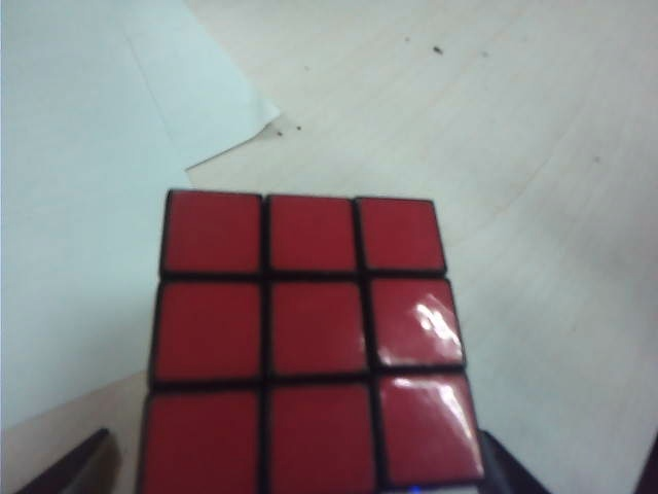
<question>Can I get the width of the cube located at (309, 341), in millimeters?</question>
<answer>My estimate is 17 mm.</answer>
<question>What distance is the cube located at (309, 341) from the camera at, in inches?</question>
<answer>Maybe 3.3 in.</answer>
